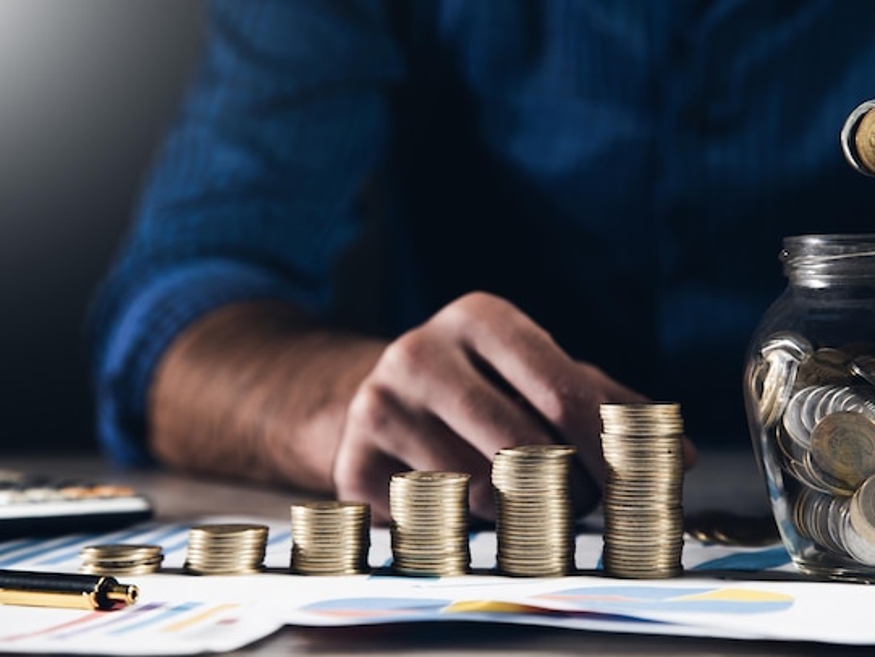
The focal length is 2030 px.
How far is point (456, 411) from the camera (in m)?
0.685
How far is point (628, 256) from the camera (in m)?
1.093
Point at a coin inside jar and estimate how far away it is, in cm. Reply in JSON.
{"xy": [849, 447], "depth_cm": 56.9}
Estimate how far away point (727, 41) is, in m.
1.034
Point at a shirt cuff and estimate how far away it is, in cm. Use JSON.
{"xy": [156, 339], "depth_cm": 101.1}
